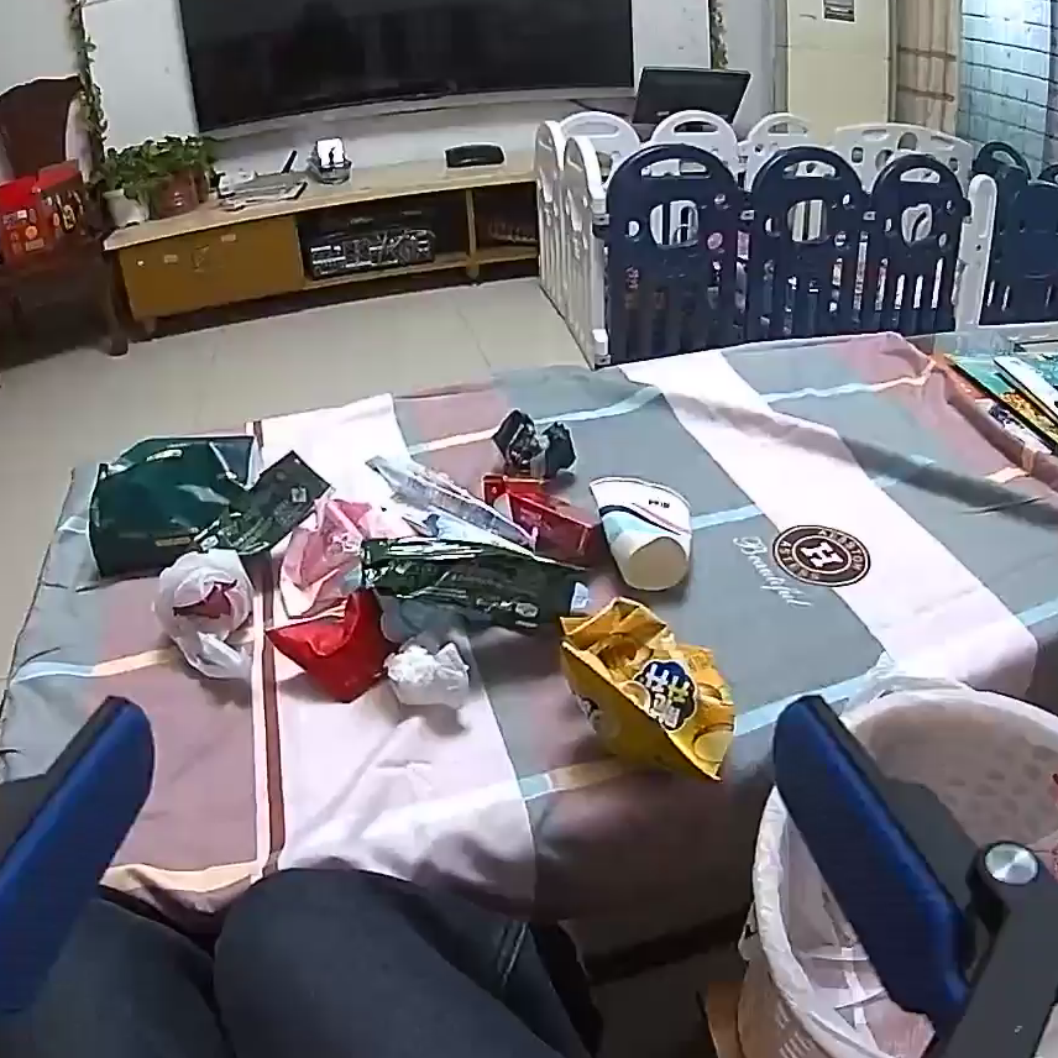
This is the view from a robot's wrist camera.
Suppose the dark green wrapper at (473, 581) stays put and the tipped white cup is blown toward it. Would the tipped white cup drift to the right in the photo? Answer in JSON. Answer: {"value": "no"}
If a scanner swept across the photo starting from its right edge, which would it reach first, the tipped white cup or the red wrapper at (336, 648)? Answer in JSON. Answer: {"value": "the tipped white cup"}
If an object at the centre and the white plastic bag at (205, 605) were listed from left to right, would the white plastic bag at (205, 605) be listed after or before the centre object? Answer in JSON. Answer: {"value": "before"}
